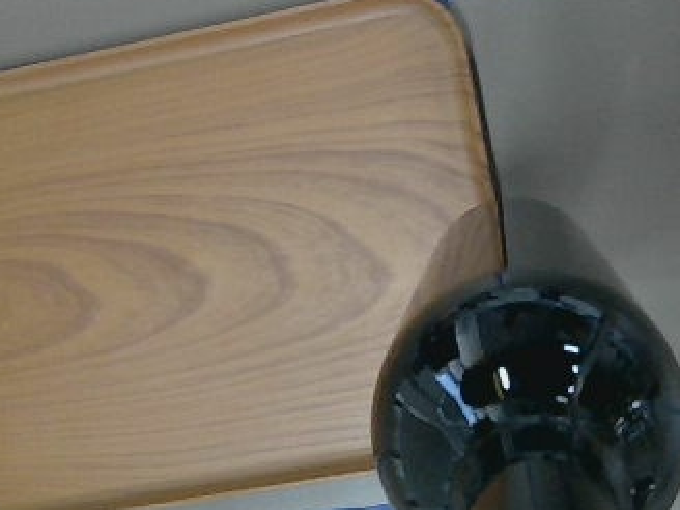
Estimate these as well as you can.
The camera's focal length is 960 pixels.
(1) Depth of pixel (40, 380) from the viewer in cm?
Solution: The depth is 50.7 cm.
(2) Tell me the distance between the camera and pixel (44, 144). Use cm.
Solution: Close to 49.4 cm.
(3) please estimate depth for pixel (330, 486)
Use cm.
Solution: About 47.8 cm from the camera.
